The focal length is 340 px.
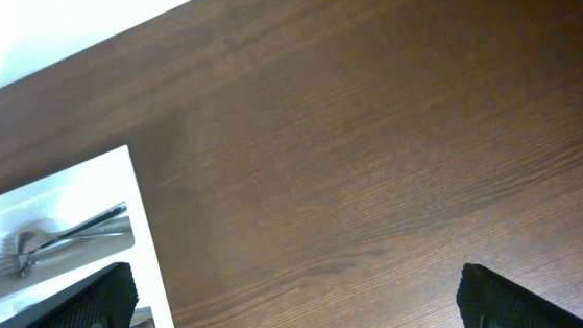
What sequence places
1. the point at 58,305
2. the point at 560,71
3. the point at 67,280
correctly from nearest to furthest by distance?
the point at 58,305 < the point at 67,280 < the point at 560,71

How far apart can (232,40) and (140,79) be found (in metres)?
0.14

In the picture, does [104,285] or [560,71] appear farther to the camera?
[560,71]

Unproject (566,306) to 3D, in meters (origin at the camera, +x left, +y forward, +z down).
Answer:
(-0.281, 0.344, 0.145)

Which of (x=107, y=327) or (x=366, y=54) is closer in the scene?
(x=107, y=327)

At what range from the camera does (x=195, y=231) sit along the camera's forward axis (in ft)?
1.35

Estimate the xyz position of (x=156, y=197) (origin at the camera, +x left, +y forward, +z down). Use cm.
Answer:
(16.9, 42.7, 4.3)

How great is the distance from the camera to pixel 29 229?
16.81 inches

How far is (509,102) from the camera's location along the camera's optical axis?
1.294 ft

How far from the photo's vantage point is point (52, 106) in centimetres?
47.7

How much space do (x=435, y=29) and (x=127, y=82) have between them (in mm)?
420

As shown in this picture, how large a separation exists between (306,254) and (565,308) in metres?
0.27

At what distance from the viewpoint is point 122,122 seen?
457 mm

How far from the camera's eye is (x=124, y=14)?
463mm

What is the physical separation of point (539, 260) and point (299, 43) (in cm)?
37.5

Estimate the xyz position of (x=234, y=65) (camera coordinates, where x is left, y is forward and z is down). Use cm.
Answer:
(7.7, 45.3, -13.3)

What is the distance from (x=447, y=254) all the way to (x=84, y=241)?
1.396 feet

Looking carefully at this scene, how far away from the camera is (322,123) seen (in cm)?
41.9

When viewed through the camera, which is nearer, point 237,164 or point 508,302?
point 508,302

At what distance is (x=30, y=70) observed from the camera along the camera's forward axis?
19.27 inches

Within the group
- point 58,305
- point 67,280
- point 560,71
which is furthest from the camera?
point 560,71

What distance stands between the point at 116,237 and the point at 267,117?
232mm

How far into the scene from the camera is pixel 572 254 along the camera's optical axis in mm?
353
